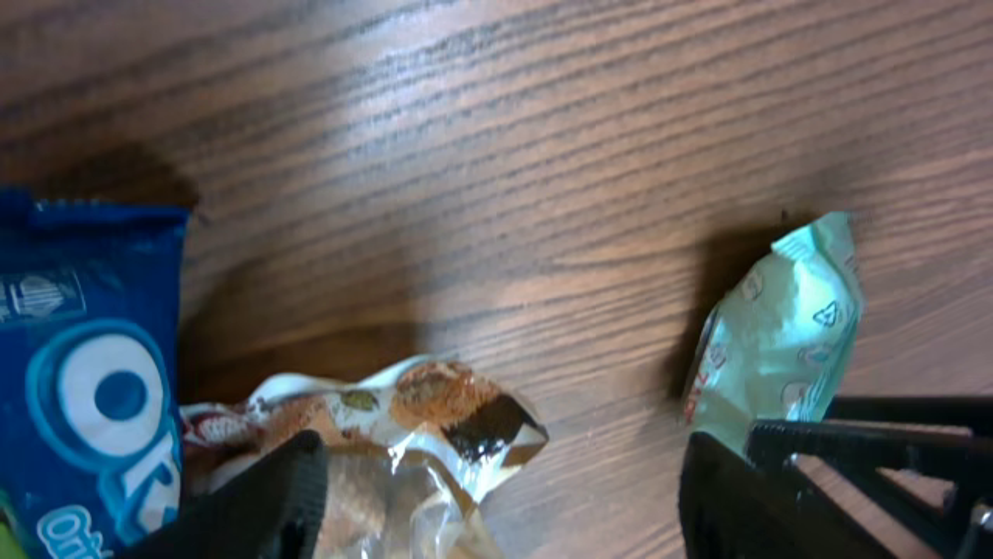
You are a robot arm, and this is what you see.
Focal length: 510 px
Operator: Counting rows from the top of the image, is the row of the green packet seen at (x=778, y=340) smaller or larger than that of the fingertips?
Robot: smaller
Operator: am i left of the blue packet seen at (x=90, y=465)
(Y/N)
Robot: N
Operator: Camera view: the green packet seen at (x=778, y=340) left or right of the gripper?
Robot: right
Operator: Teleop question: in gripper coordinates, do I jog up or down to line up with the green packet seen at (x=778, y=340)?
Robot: down
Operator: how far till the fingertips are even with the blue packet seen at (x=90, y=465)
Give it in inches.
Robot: ~0.4 inches
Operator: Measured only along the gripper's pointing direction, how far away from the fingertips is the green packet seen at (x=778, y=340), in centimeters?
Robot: ~9.4 centimeters
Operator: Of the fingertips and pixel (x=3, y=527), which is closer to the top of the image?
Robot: the fingertips
